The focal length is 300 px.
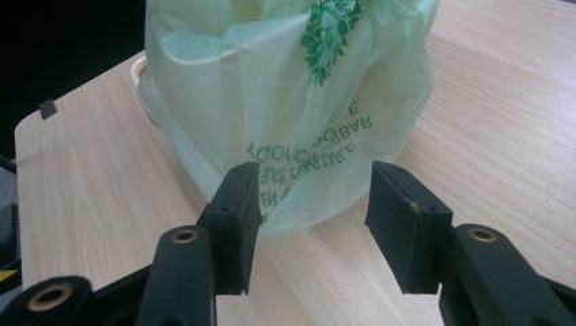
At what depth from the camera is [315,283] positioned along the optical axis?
0.207 m

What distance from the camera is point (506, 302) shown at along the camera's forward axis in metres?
0.050

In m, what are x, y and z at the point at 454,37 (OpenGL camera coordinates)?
(0.184, 0.140, -0.322)

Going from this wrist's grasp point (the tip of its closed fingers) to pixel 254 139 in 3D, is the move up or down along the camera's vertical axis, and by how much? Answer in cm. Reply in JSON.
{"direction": "up", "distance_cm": 2.2}

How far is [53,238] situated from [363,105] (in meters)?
0.314

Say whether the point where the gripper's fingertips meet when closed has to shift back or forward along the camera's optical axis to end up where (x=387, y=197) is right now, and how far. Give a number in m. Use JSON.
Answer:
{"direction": "back", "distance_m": 0.023}

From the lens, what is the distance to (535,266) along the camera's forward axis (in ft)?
0.597

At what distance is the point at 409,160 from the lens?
0.246 metres

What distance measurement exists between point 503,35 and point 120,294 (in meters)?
0.393

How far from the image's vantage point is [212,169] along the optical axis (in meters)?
0.178

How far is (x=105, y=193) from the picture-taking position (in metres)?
0.306

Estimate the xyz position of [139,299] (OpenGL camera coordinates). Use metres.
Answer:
(-0.032, -0.029, -0.063)

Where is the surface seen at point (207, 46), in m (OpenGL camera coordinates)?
(-0.038, 0.056, -0.140)

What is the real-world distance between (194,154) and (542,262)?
226 mm

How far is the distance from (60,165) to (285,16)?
0.350 meters

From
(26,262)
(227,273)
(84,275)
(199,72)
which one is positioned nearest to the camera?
(227,273)

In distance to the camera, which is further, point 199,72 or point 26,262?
point 26,262

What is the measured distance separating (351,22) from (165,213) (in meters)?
0.226

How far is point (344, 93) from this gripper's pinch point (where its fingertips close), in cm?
7.1

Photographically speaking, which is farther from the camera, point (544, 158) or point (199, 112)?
point (544, 158)

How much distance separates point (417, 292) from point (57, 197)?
1.217 ft

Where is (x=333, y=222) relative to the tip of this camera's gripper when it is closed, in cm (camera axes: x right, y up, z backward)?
(2.7, -3.7, -11.8)

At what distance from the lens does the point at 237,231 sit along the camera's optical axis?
0.237 ft

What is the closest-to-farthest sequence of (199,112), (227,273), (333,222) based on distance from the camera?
(227,273) → (199,112) → (333,222)

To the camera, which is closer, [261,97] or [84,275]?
[261,97]

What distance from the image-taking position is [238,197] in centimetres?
8.0

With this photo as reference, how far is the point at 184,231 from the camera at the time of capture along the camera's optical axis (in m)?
0.069
